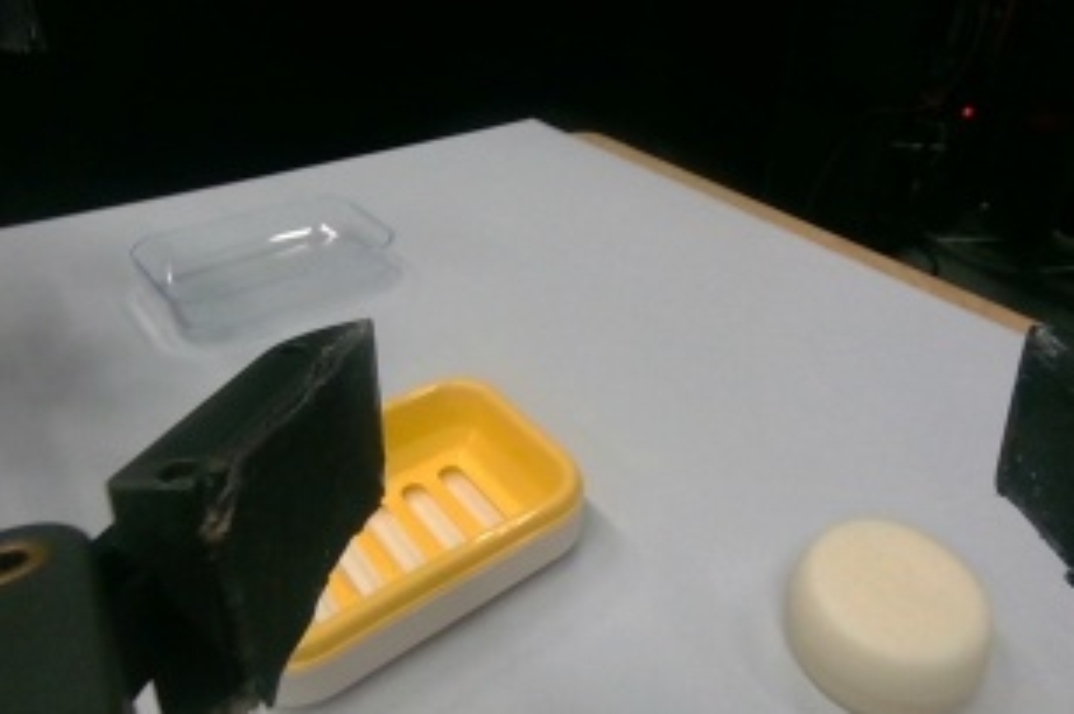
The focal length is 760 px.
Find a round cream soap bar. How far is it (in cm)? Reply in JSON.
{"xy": [886, 614], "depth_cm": 24.4}
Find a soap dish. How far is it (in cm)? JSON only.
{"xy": [474, 558], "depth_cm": 25.5}
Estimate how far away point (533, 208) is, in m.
0.584
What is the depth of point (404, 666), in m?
0.257
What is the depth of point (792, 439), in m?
0.371
